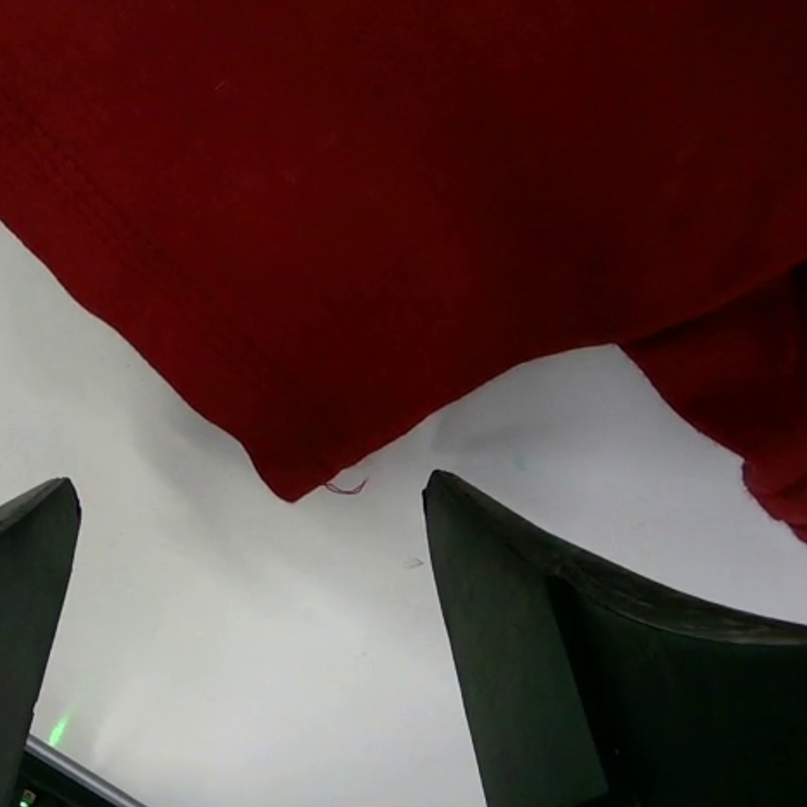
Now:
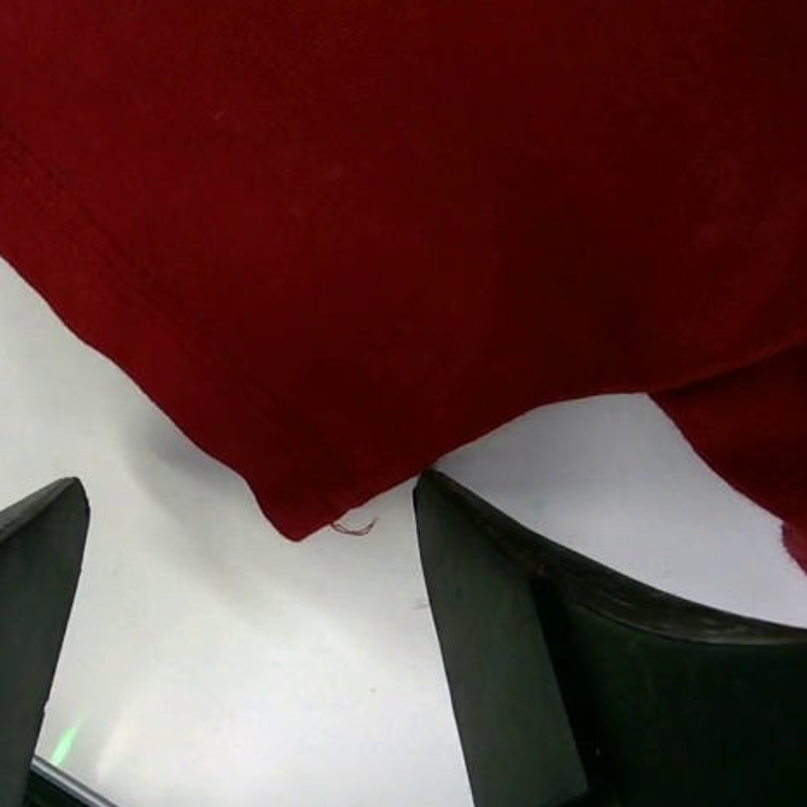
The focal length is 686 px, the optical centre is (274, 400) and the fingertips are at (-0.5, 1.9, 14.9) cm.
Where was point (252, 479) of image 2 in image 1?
[247, 442]
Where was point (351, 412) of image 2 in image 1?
[344, 371]
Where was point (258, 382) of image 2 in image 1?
[255, 345]
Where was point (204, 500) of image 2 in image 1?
[201, 464]
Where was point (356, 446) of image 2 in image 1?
[349, 405]
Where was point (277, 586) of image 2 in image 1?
[274, 549]
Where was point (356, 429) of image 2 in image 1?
[349, 388]
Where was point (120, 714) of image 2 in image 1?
[117, 690]
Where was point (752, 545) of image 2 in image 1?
[718, 486]
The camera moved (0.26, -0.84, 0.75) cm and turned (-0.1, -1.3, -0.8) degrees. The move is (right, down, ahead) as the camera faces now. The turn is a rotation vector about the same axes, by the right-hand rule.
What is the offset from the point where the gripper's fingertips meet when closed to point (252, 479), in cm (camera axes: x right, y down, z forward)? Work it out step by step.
In image 1: (247, 442)
Lens distortion: small
Without the rotation = (247, 442) rotated by (0.1, 1.3, 0.8) degrees = (262, 440)
Disparity in y = 440 - 479 = -39 px
Pixels from centre = 440 - 400 = 40 px
Depth = (focal length * move down - pixels from centre * move ahead) / disparity = (686 * (-0.84) - 40 * 0.75) / (-39) = (-576.24 - 30) / (-39) = -606.24 / (-39) = 15.5 cm
Right of the camera = (x - centre x) * depth / focal length = (252 - 274) * 15.5 / 686 = -0.5 cm
Down from the camera = (y - centre y) * depth / focal length = (479 - 400) * 15.5 / 686 = 1.8 cm
Offset = (right, down, depth) - fingertips = (-0.5, 1.8, 15.5) - (-0.5, 1.9, 14.9) = (0.0, -0.1, 0.6) cm
If I closed now, would that point be between the fingertips? yes
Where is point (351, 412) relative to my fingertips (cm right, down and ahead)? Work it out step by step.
In image 1: (344, 371)
Lens distortion: small
Without the rotation = (344, 371) rotated by (0.1, 1.3, 0.8) degrees = (360, 371)
Disparity in y = 371 - 412 = -41 px
Pixels from centre = 371 - 400 = -29 px
Depth = (focal length * move down - pixels from centre * move ahead) / disparity = (686 * (-0.84) - (-29) * 0.75) / (-41) = (-576.24 - (-21.75)) / (-41) = -554.49 / (-41) = 13.5 cm
Right of the camera = (x - centre x) * depth / focal length = (351 - 274) * 13.5 / 686 = 1.5 cm
Down from the camera = (y - centre y) * depth / focal length = (412 - 400) * 13.5 / 686 = 0.2 cm
Offset = (right, down, depth) - fingertips = (1.5, 0.2, 13.5) - (-0.5, 1.9, 14.9) = (2.0, -1.7, -1.4) cm
If I closed now, would that point be between the fingertips? no
